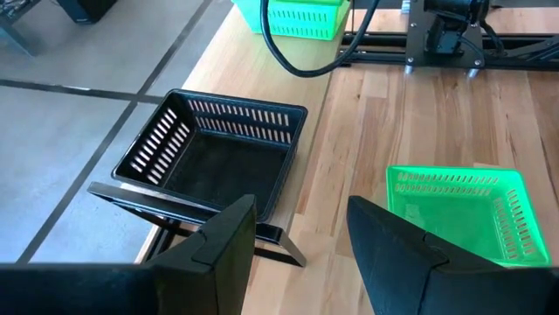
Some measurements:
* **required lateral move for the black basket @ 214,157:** Left.
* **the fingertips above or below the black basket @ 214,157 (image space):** Below.
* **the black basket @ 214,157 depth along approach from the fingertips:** 192 millimetres.
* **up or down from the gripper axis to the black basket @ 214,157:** Down.
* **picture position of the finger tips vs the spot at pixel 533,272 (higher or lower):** Higher.
